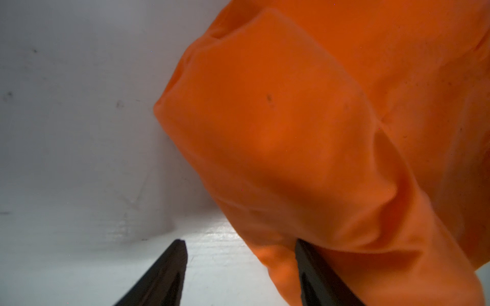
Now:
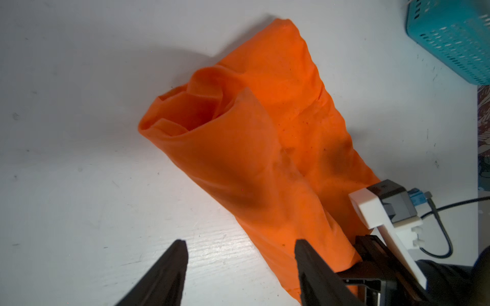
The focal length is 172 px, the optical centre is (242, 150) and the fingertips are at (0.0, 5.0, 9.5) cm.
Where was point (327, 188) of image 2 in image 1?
[451, 205]
